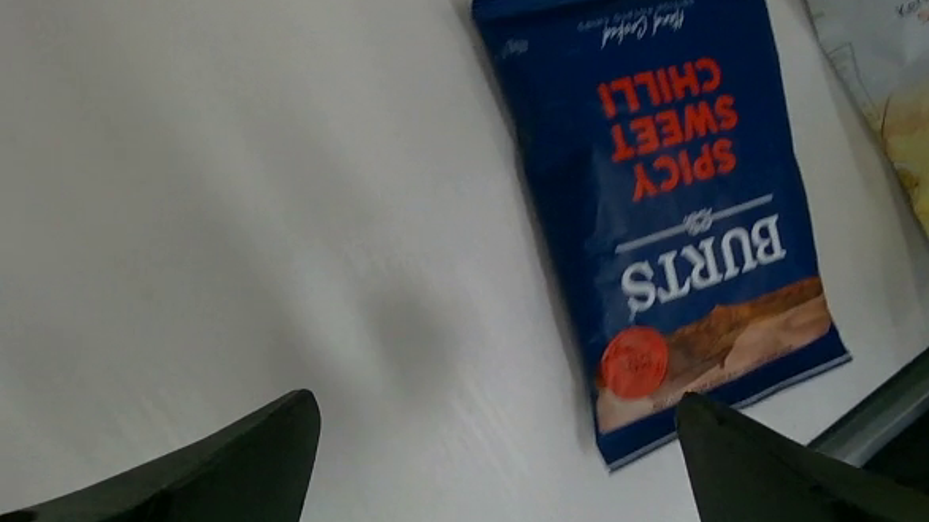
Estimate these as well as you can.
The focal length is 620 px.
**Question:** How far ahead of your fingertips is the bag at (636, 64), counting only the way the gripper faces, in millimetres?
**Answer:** 155mm

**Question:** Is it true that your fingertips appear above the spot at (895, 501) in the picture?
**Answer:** yes

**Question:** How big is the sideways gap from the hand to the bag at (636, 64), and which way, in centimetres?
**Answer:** right: 5.1cm

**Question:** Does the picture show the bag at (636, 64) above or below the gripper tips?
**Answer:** above

